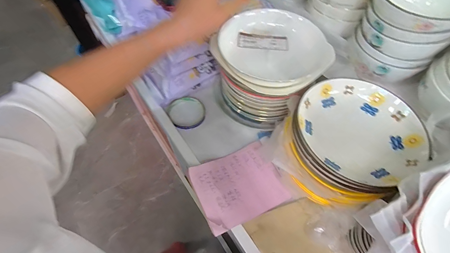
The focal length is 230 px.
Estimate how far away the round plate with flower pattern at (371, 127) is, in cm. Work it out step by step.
Edges: (295, 136), (429, 136)
Real size ≈ 21.1 cm
Size in the image = 429 − 295 = 134 px
Distance from the camera = focal length × real size ÷ size in the image = 230 × 21.1 ÷ 134 = 36.2 cm
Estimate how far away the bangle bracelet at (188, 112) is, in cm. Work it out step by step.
Edges: (166, 112), (205, 112)
Real size ≈ 8.8 cm
Size in the image = 205 − 166 = 39 px
Distance from the camera = focal length × real size ÷ size in the image = 230 × 8.8 ÷ 39 = 51.9 cm
